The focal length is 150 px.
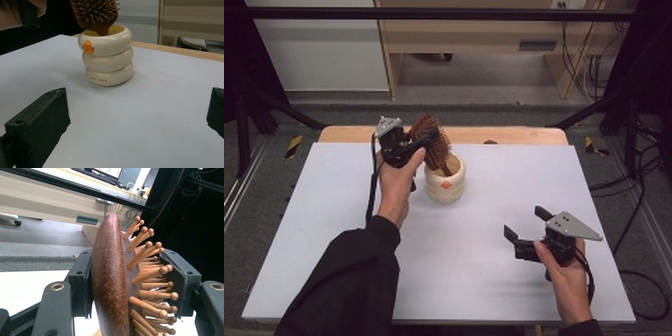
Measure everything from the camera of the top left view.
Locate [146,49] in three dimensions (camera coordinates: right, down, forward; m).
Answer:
(0.101, -0.102, 0.442)

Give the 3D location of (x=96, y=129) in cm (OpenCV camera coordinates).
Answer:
(-2.1, 6.5, 21.9)

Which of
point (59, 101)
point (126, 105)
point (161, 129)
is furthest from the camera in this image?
point (126, 105)

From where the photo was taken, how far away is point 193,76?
30.0 cm

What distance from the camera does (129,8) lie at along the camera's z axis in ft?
4.966

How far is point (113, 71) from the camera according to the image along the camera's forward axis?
283 millimetres

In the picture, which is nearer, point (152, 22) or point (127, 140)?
point (127, 140)

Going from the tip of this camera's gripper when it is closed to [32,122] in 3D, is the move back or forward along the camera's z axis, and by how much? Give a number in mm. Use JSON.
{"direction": "back", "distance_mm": 50}

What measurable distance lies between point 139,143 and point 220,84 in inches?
7.84

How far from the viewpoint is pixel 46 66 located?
16.58 inches

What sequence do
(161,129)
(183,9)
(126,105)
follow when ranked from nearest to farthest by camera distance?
(161,129) < (126,105) < (183,9)

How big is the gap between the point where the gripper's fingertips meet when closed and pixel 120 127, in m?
0.119

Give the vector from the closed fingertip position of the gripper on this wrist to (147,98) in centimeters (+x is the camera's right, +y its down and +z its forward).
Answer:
(4.4, 1.9, 15.0)

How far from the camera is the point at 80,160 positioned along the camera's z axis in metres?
0.185

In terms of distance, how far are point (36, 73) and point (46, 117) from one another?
0.362 m

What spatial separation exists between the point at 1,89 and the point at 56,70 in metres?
0.118

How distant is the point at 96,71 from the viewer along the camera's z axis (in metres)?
0.288

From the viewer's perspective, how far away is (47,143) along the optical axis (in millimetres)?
71

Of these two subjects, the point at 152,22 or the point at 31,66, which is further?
the point at 152,22

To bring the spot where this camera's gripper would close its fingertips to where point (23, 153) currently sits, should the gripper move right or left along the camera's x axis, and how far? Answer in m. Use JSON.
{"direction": "left", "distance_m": 0.052}

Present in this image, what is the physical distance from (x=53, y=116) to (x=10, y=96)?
30.0 centimetres

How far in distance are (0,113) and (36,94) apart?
63mm

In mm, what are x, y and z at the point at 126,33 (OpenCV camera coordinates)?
(26, -90, 270)

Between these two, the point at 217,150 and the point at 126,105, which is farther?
the point at 126,105

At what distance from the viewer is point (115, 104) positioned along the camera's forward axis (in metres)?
0.259

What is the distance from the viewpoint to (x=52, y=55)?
481 mm

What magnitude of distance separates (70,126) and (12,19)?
0.186 metres
